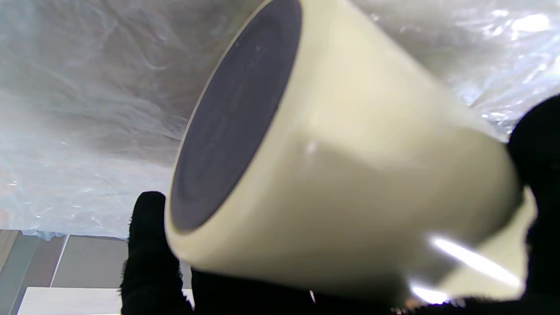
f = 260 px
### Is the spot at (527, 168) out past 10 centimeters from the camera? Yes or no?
no

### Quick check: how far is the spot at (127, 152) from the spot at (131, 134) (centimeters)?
about 2.4 centimeters

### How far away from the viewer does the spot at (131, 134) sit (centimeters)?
about 14.2 centimeters

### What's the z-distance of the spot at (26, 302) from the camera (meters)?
about 0.311 meters

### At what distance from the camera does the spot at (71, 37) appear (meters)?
about 0.087 meters

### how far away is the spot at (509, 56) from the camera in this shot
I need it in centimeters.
about 9.7 centimeters

